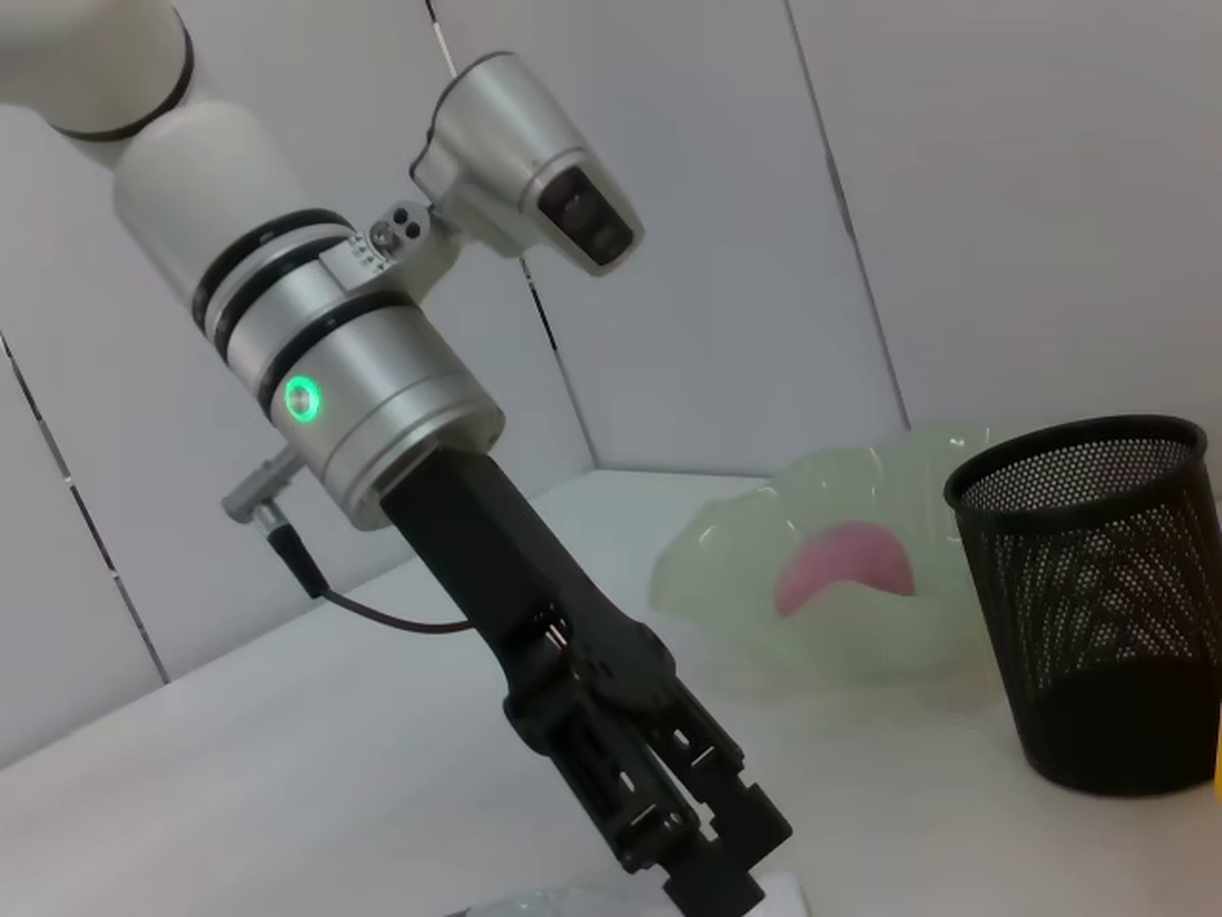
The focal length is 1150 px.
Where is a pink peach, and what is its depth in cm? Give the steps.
Location: (850, 566)
Edges: (782, 574), (906, 553)
Span in pixels = √((906 - 782)² + (574 - 553)²) = 126 px
Physical span ≈ 6.0 cm
Distance = focal length × physical span / span in pixels = 1150 × 6.0 / 126 = 54.8 cm
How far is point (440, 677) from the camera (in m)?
0.716
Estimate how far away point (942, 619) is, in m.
0.464
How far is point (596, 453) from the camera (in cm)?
106.7
